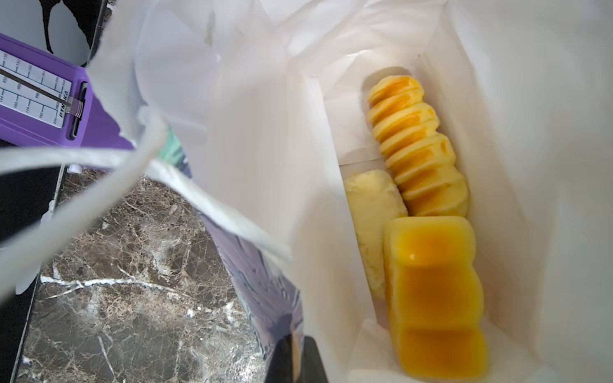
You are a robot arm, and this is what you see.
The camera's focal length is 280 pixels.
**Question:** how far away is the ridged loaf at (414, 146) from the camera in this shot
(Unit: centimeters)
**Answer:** ~22.5cm.

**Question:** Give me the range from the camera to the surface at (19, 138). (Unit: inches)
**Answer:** ~9.5in.

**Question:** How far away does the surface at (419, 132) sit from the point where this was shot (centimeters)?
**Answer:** ~22.7cm.

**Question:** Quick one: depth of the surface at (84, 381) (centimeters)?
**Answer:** ~28.9cm.

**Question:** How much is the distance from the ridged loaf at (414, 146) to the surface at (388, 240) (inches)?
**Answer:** ~3.0in.

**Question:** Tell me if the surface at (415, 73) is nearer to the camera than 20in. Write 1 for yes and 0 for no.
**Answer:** 1

